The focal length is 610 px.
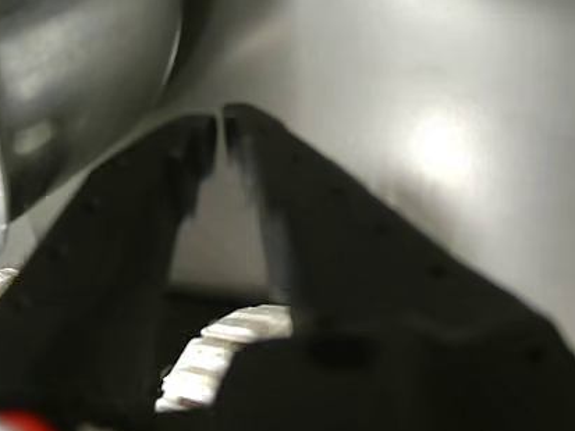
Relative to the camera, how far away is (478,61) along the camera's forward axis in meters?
0.169

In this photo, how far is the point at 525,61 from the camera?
16.0 cm

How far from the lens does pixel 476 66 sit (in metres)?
0.170

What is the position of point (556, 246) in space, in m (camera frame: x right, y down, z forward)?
(0.092, 0.012, 0.188)

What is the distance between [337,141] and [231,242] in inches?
3.33

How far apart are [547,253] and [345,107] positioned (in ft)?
0.288

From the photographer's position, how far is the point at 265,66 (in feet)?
0.698

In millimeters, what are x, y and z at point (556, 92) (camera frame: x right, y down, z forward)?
(80, -35, 160)

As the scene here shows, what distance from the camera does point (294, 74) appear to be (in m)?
0.207

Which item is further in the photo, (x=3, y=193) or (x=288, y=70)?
(x=288, y=70)

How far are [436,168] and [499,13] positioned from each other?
6.1 cm

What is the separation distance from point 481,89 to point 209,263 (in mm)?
165

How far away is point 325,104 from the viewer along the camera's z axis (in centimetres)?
20.9

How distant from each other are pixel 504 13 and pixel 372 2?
0.139 ft

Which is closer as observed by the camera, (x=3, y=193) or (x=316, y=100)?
(x=3, y=193)

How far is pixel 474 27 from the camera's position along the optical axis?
0.163 m

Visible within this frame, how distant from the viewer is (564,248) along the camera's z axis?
187mm

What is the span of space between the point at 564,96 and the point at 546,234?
0.050 meters

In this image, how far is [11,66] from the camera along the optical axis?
13.3 cm

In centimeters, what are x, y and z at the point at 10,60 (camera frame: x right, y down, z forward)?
(-6.8, -3.8, 13.2)
